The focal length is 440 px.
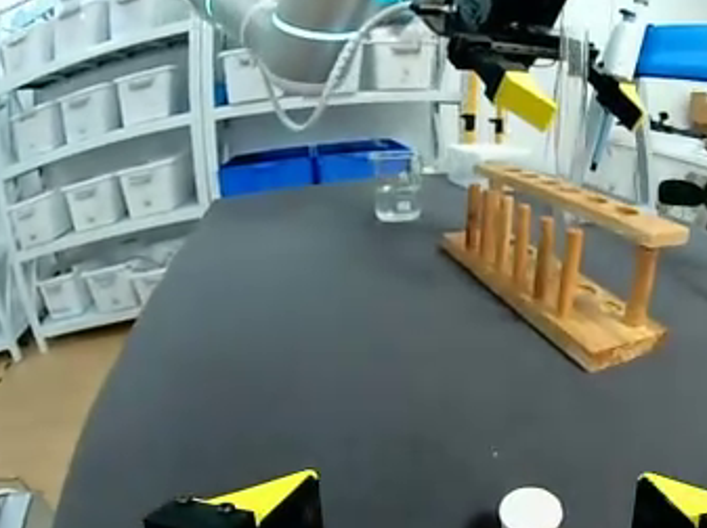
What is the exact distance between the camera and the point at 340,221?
577 millimetres

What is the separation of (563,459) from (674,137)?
7.911 ft

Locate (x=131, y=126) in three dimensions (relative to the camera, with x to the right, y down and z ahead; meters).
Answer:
(-1.044, -0.631, 1.767)

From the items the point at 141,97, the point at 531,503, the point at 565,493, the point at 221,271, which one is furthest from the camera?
the point at 141,97

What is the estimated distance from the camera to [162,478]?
18.8 cm

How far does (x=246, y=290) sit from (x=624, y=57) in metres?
0.46

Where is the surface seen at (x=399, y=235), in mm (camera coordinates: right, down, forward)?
(51, -32, 500)

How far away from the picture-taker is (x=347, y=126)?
2410 millimetres

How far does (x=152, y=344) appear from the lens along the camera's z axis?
0.32 metres

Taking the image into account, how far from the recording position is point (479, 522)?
0.15m

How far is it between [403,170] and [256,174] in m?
1.45

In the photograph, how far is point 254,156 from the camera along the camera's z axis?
91.17 inches

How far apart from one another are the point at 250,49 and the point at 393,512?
48.4cm

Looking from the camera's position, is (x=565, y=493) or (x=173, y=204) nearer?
(x=565, y=493)

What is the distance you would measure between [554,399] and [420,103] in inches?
94.74

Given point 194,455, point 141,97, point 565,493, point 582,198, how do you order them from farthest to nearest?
point 141,97, point 582,198, point 194,455, point 565,493

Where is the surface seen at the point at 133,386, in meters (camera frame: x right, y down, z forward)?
(-0.154, 0.073, 0.266)

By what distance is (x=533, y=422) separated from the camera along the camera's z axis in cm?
19.4

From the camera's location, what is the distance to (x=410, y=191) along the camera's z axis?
537 millimetres

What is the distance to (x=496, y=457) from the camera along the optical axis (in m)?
0.18

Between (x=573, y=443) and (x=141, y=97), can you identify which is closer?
(x=573, y=443)

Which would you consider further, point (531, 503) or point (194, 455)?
point (194, 455)

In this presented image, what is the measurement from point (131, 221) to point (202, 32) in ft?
2.87
